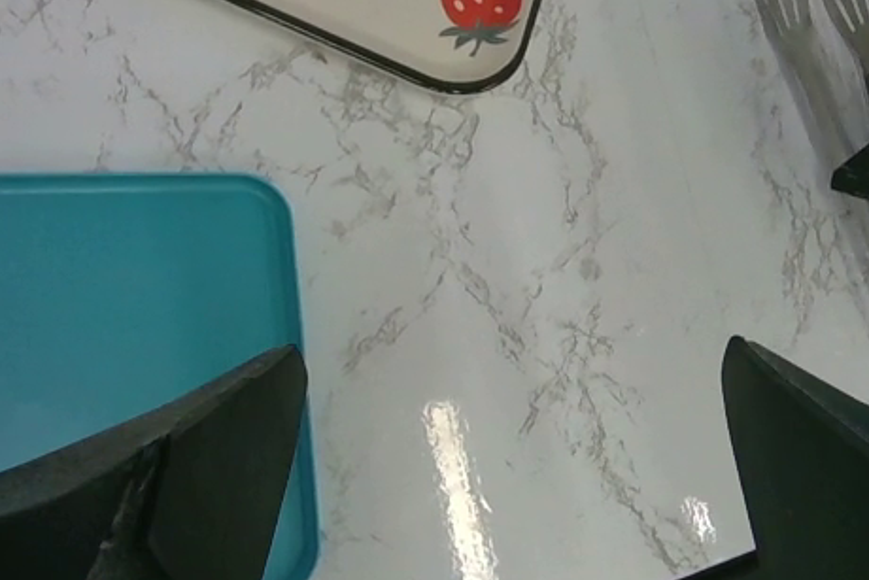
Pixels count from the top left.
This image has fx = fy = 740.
Right or left: which way to slide the gripper toward the tray at pixel (x=72, y=305)?
=> Left.
how far is the tray at pixel (x=72, y=305) in front of gripper along the direction its pointing
=> 10.1 centimetres.
